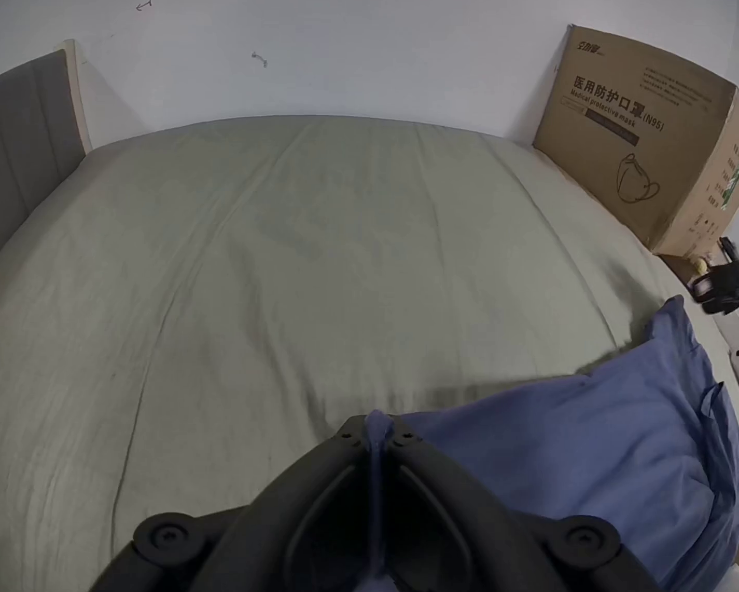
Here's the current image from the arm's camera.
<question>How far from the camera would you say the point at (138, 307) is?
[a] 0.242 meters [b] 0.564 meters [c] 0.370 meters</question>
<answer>[a]</answer>
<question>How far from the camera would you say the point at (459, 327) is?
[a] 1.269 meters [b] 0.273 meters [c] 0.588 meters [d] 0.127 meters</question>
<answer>[b]</answer>
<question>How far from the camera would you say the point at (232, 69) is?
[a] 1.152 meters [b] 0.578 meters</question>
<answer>[b]</answer>
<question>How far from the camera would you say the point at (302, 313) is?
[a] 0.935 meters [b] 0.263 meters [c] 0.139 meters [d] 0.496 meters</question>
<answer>[b]</answer>
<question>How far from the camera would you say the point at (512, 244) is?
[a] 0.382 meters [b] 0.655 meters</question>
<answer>[a]</answer>
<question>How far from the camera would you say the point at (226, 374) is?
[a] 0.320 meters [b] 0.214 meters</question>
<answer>[b]</answer>
